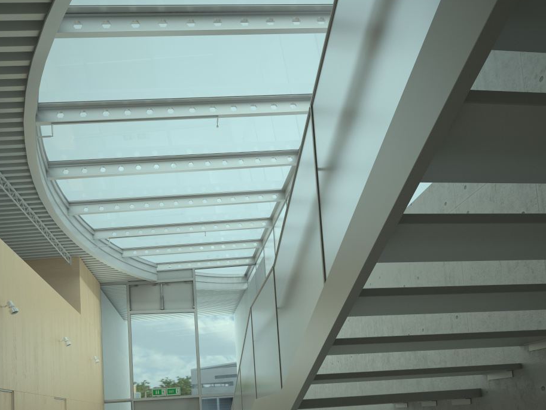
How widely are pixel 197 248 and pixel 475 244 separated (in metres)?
12.5

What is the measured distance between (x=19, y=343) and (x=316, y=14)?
5.90 metres

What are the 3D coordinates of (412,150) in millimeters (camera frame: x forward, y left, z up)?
(1644, -418, 153)

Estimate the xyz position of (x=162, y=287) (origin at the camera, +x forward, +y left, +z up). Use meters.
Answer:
(15.52, 3.38, -2.41)

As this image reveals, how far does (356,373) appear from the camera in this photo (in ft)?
10.3

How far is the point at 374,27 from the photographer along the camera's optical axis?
2.08 m

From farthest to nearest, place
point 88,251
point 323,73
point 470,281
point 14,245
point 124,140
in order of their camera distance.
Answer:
1. point 88,251
2. point 14,245
3. point 124,140
4. point 470,281
5. point 323,73

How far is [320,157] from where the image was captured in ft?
9.08

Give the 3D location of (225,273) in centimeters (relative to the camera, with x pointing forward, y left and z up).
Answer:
(1596, 149, -205)

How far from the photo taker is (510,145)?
1794mm

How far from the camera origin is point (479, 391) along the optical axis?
147 inches

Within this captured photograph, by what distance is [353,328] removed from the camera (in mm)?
6745

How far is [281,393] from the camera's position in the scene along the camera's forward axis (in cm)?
360

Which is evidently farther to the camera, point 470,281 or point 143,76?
point 143,76

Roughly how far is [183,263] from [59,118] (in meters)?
8.68

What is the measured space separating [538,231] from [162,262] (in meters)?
14.3

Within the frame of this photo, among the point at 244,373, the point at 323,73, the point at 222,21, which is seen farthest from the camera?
the point at 222,21

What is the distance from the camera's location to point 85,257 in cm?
1262

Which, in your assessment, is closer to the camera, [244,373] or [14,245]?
[244,373]

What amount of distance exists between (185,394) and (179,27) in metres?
10.8

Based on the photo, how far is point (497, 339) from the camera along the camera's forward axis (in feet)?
9.61

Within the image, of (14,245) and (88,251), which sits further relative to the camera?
(88,251)

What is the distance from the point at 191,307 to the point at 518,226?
46.3 ft
